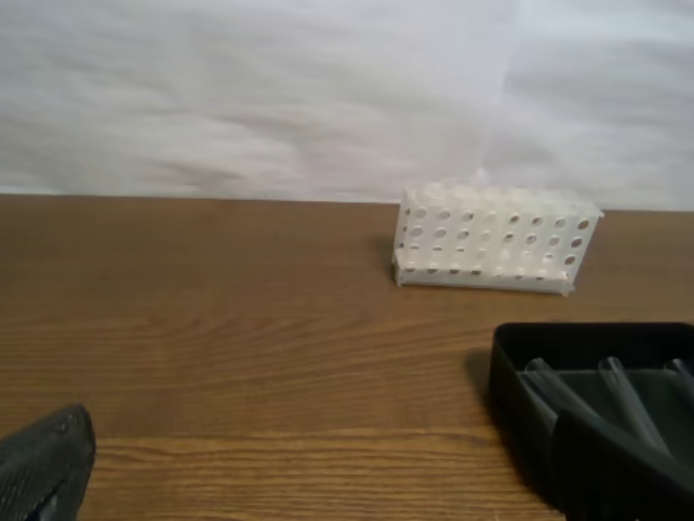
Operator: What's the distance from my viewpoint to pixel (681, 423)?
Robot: 35.1 cm or so.
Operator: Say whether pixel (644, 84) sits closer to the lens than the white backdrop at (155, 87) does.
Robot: no
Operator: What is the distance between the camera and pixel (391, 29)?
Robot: It's roughly 54.3 cm from the lens.
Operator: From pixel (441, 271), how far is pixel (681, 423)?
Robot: Estimated: 22.1 cm.
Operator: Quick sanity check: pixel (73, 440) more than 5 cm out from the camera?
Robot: yes
